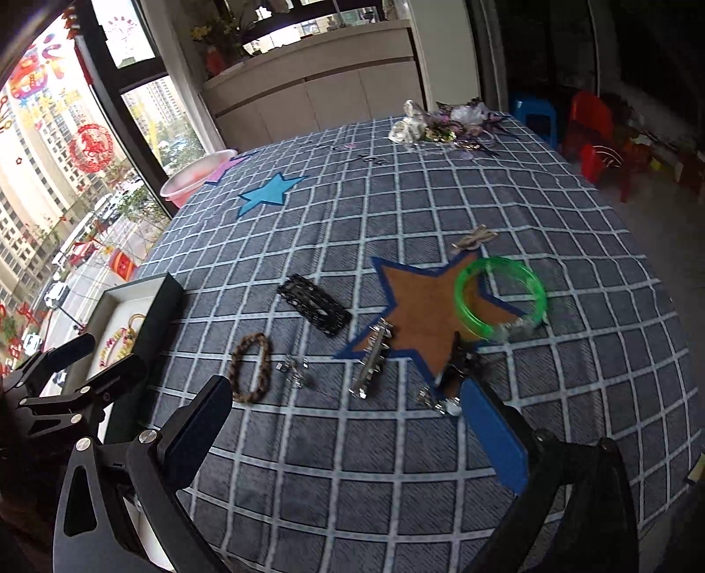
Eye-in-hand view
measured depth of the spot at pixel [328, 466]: 153 mm
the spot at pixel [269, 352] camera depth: 219 mm
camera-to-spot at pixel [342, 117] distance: 1204 mm
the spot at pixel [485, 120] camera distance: 366 mm
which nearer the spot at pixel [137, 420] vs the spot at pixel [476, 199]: the spot at pixel [137, 420]
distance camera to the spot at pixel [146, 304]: 318 mm
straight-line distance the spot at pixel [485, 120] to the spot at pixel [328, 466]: 555 mm
